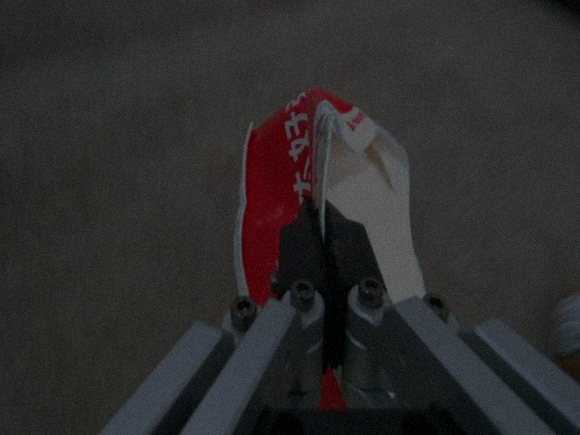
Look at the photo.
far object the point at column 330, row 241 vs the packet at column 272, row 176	the packet at column 272, row 176
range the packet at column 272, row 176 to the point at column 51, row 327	22 centimeters
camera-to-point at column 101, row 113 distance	38 centimeters
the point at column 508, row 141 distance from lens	46 centimeters
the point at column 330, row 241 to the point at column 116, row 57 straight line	47 centimeters
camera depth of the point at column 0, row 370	23 centimeters
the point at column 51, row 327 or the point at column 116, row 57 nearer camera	the point at column 51, row 327
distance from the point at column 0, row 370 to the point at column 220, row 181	22 centimeters
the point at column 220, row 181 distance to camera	35 centimeters
